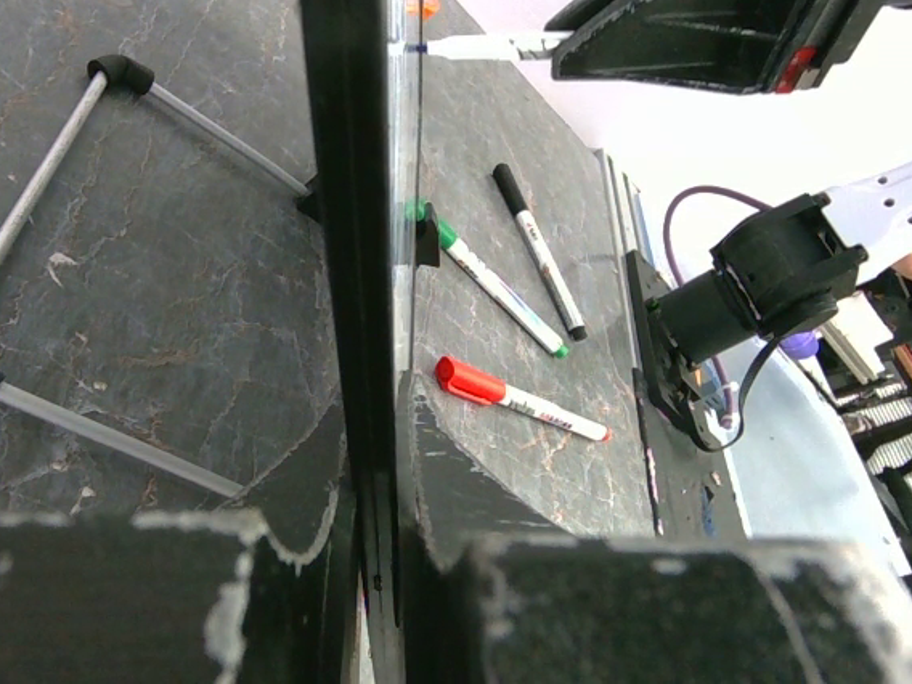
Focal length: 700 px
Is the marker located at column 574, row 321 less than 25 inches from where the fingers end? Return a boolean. true
